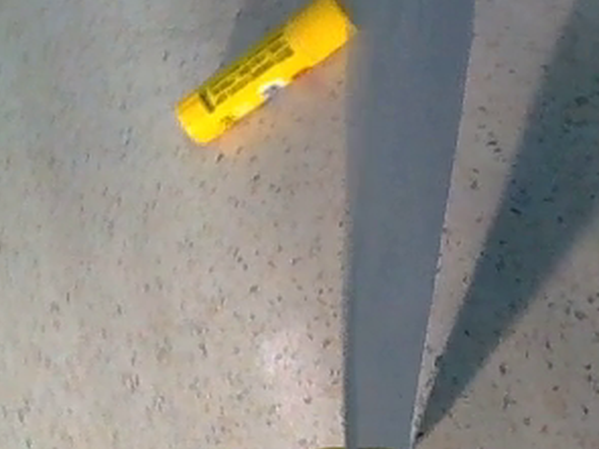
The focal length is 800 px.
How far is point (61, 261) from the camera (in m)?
0.432
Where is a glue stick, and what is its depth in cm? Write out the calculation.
Pixel: (319, 29)
Edges: (183, 129), (344, 11)
Apparent size = √((344 - 183)² + (129 - 11)²) = 200 px
Physical size ≈ 9.6 cm
Depth = focal length · physical size / apparent size = 800 · 9.6 / 200 = 38.4 cm
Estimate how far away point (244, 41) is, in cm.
41.5
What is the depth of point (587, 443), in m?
0.280
